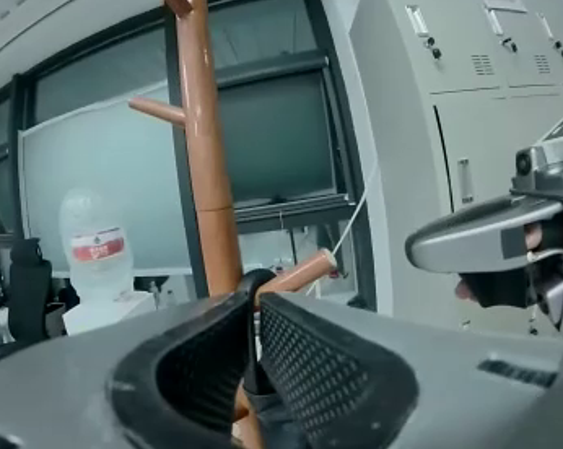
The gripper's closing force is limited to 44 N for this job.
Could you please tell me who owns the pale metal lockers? Sorry, the photo can't show that.
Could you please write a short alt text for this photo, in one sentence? A wrist-camera view of a gripper in front of a brown wooden pole with pegs, in a room with windows and lockers.
How far away does the point at pixel column 204, row 117 sit from the point where this was shot? 0.18 metres
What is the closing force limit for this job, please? The gripper's closing force is limited to 44 N.
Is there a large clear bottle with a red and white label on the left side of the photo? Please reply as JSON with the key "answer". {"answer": "yes"}
